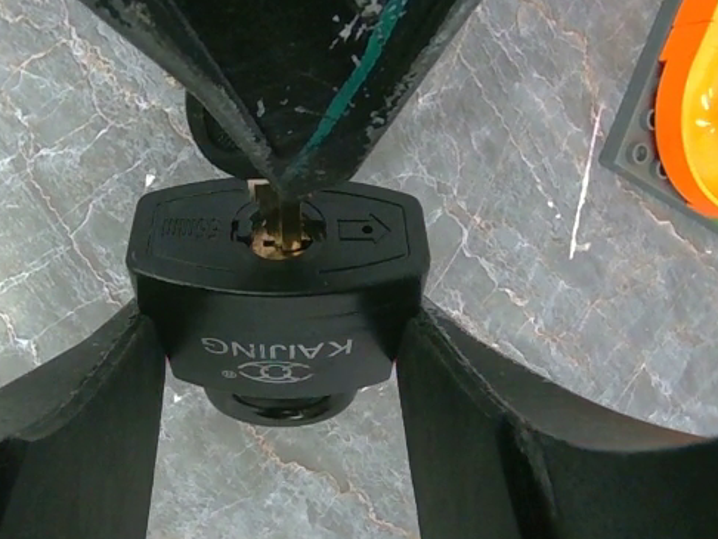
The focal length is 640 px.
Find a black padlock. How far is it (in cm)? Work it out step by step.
Location: (278, 316)
Endpoints: (138, 299), (419, 306)
Span in pixels = sqrt((419 - 138)^2 + (306 - 299)^2) = 281 px
Physical span ≈ 5.5 cm
Distance from the camera = focal length * physical span / span in pixels = 640 * 5.5 / 281 = 12.5 cm
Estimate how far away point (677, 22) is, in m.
0.272
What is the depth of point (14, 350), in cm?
20.9
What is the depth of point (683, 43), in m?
0.265
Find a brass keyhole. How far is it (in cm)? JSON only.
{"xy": [274, 232], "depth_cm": 12.2}
